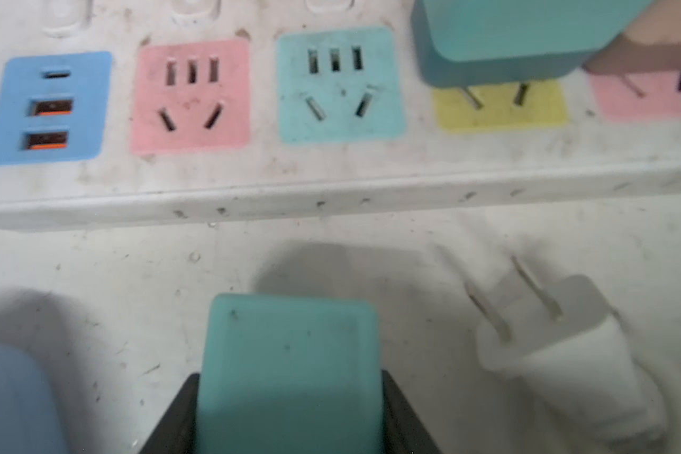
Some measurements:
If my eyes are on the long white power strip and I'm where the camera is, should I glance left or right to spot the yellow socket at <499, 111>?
right
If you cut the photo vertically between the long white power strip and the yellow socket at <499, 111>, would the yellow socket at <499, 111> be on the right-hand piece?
yes
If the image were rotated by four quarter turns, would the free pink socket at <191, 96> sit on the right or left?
left
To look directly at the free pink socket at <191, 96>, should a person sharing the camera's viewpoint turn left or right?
left
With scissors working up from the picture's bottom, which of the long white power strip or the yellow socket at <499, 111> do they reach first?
the long white power strip
